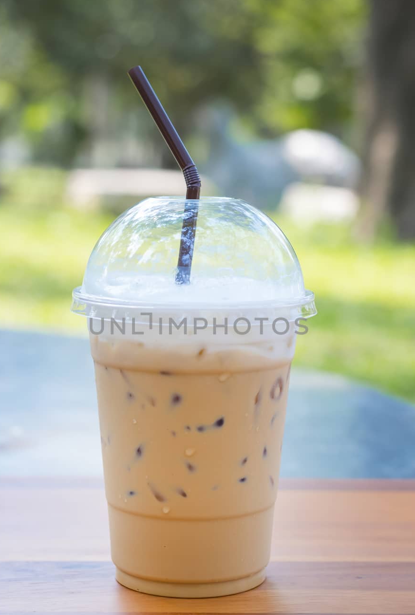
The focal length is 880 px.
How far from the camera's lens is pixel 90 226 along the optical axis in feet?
27.9

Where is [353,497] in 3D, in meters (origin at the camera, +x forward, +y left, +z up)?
(1.18, -0.20, -0.25)

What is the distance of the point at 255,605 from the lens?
2.80 ft

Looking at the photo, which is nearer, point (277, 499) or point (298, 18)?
point (277, 499)

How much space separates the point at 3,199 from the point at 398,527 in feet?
36.7

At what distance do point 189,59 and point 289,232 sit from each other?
729 centimetres

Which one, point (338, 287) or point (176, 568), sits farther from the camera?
point (338, 287)

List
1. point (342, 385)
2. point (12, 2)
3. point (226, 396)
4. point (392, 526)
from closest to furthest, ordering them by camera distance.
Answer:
point (226, 396), point (392, 526), point (342, 385), point (12, 2)

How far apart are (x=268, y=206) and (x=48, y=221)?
3.67 metres

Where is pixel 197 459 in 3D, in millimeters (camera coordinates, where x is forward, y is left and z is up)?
(895, 10, -155)

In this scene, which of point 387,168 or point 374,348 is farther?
point 387,168

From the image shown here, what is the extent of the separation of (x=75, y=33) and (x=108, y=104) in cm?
379

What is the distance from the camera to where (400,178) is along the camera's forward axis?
686 cm

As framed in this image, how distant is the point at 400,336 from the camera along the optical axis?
4612 mm

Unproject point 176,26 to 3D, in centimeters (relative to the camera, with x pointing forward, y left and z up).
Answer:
(1384, 48, 439)

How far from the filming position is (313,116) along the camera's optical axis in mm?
15400

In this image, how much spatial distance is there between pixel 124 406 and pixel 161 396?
0.16 feet

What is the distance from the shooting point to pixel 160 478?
903mm

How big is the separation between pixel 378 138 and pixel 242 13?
9421 millimetres

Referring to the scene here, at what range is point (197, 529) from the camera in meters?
0.91

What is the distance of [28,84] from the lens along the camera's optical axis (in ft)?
52.7

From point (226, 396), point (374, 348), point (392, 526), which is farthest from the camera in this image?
point (374, 348)

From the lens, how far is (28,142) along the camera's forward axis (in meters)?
18.4
